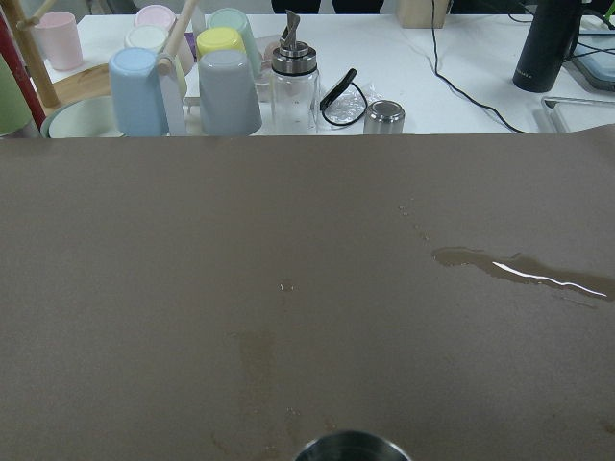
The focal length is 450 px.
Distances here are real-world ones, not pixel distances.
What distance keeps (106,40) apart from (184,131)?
0.555 meters

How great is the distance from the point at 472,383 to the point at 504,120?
1.837 feet

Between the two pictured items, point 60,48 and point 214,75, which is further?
point 60,48

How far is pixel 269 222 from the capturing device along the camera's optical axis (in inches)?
15.49

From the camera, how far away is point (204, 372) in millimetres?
291

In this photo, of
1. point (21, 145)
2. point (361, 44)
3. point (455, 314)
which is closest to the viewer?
point (455, 314)

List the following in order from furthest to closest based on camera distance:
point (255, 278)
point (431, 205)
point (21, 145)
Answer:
point (21, 145), point (431, 205), point (255, 278)

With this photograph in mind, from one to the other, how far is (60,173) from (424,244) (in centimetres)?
35.3

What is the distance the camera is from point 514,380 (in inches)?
11.43

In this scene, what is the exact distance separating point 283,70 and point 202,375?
1.134ft

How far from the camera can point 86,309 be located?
1.066 ft

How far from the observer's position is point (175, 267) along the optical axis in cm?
35.5

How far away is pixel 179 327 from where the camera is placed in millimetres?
315

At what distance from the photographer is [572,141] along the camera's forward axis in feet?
1.616

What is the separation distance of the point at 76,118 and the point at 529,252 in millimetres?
593

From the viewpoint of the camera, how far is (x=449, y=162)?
461mm

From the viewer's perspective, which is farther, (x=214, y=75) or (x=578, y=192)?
(x=214, y=75)

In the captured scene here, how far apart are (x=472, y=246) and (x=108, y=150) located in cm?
37.2

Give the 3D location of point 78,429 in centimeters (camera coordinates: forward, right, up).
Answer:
(26.3, -13.6, -11.6)

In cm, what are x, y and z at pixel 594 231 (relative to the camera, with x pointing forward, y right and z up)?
(39.2, 25.2, 0.1)

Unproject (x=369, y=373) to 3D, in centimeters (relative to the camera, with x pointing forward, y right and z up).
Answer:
(29.3, 4.0, -9.2)

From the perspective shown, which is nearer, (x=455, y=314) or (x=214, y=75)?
(x=455, y=314)

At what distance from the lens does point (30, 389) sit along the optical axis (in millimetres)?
281
